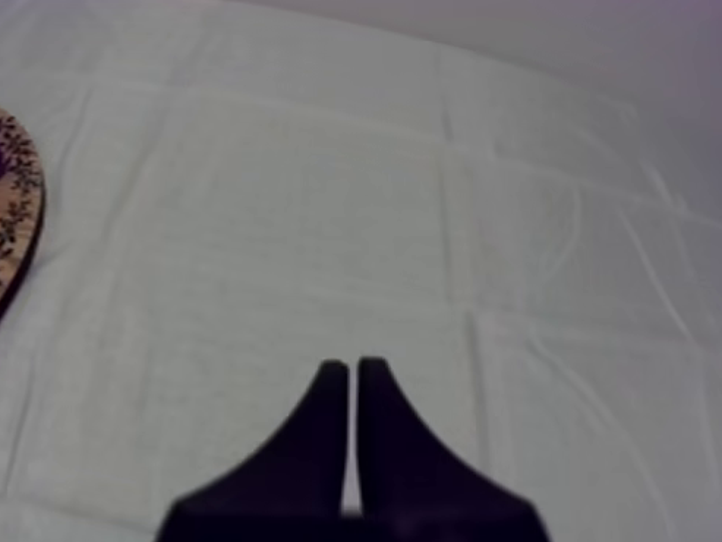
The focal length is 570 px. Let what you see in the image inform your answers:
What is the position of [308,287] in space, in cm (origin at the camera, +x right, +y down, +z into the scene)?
(-3.1, 1.0, 34.0)

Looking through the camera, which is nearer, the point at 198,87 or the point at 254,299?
the point at 254,299

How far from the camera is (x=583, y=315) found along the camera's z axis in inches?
14.72

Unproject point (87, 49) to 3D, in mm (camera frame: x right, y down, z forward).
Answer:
(-262, -211, 468)

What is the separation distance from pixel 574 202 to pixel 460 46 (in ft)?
0.833

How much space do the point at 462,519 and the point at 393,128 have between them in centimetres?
44.1

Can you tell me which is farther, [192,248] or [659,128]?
[659,128]

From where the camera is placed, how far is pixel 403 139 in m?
0.463

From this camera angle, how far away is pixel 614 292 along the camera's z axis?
0.397m

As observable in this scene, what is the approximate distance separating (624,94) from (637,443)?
1.560 ft

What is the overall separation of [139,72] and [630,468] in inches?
19.18

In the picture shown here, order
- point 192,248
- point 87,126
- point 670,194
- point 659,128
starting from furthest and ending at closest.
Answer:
1. point 659,128
2. point 670,194
3. point 87,126
4. point 192,248

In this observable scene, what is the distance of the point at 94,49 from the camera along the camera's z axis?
0.471 m

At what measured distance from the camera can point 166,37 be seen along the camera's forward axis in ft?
1.645

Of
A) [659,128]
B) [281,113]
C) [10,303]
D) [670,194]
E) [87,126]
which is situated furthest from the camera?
[659,128]

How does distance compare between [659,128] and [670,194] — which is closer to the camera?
[670,194]

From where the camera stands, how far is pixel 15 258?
11.67 inches

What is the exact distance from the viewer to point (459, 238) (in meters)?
0.398

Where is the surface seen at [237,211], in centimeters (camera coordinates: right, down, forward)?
(-8.2, -3.9, 37.3)

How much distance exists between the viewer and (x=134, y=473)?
0.242 metres

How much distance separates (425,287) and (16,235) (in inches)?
10.35

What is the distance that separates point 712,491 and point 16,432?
404 millimetres

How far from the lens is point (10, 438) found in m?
0.235
